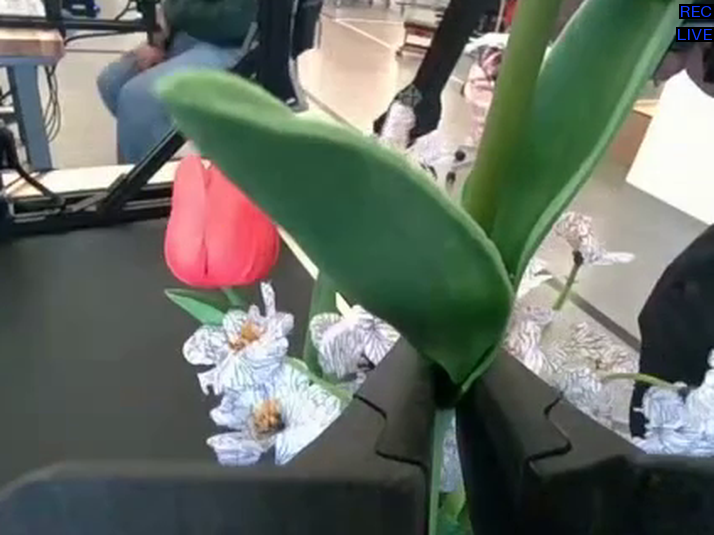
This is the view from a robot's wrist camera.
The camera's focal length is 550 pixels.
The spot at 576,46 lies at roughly 8.9 cm from the camera.
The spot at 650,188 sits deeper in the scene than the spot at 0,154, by 274.0 cm.
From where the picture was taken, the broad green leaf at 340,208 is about 7.3 cm away.
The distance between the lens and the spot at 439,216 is 7.4 cm.
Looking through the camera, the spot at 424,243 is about 7.6 cm away.
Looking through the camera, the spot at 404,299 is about 8.1 cm away.
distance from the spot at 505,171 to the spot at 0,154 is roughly 70.3 cm
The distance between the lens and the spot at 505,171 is 9.1 cm.
